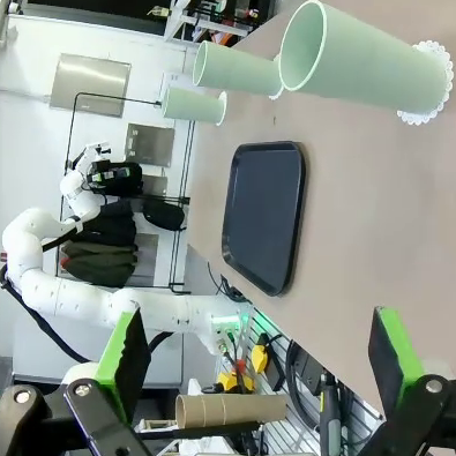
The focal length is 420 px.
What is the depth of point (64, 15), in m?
4.263
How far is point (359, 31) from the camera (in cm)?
33.3
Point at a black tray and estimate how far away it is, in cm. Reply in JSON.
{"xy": [267, 170], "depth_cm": 78.2}
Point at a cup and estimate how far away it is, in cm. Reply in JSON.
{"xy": [334, 57], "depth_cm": 32.5}
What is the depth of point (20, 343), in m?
4.313
